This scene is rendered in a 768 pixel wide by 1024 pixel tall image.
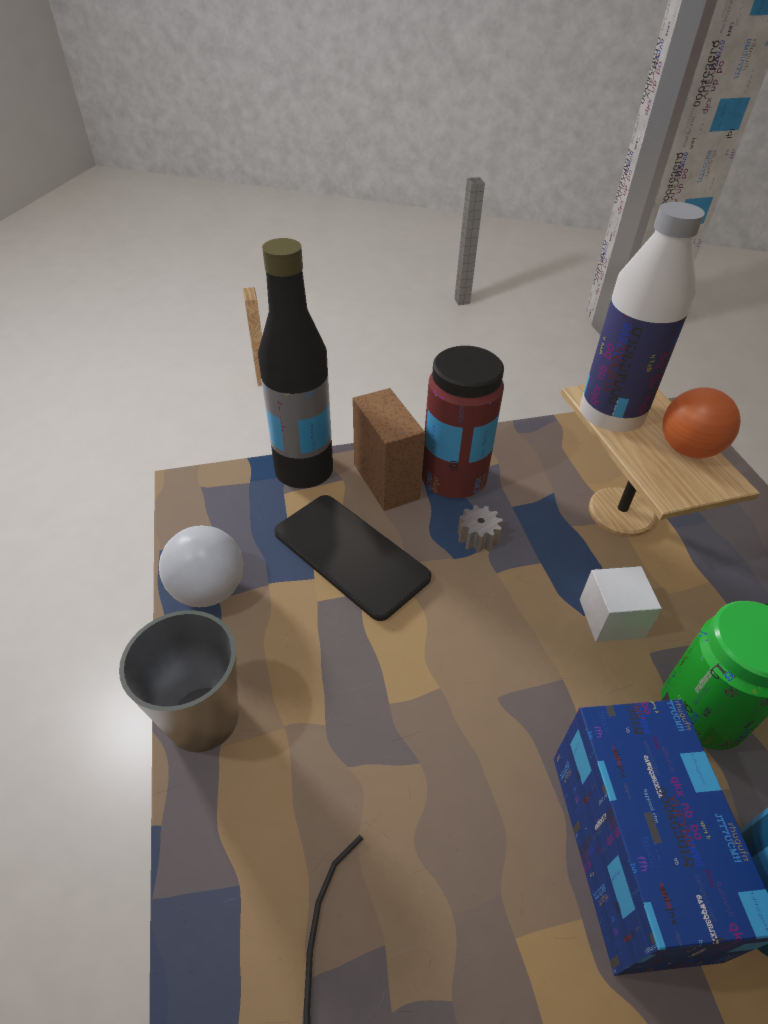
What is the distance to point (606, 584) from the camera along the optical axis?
1.677 feet

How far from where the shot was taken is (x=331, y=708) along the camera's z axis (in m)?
0.48

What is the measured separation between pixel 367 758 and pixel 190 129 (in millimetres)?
3865

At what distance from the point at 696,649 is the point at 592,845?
0.14 metres

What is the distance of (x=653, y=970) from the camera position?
36.8 cm

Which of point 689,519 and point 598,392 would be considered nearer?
point 598,392

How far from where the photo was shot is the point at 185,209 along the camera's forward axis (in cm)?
332.3

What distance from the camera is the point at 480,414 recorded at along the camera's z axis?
21.80 inches

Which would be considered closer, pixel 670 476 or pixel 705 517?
pixel 670 476

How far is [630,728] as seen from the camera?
38.9 centimetres

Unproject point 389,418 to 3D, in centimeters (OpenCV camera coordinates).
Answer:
(0.5, -8.5, 58.1)

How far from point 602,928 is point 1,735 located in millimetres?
1410

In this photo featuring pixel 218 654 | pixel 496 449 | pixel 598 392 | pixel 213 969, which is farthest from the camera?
pixel 496 449

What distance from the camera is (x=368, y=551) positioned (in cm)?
57.5

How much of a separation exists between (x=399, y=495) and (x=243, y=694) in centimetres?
23.4

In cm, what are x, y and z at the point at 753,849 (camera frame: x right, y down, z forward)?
(20.9, 19.1, 36.3)

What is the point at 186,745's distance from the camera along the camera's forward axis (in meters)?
0.44
